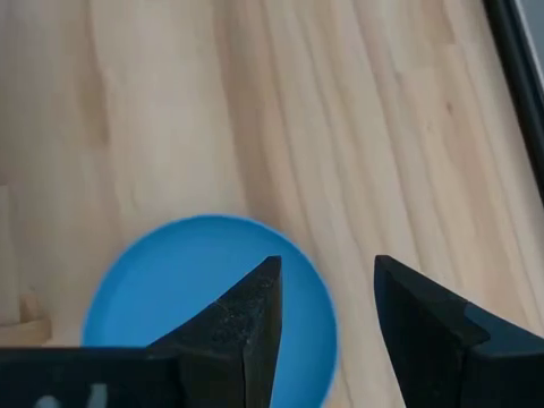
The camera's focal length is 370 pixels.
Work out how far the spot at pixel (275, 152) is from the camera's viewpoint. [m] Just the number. 0.344
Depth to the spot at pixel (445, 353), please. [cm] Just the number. 6.3
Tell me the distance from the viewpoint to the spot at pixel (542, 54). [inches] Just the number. 14.4
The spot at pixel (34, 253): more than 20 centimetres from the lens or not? Yes.
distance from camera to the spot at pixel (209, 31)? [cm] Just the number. 36.7
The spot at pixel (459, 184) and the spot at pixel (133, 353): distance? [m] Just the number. 0.358
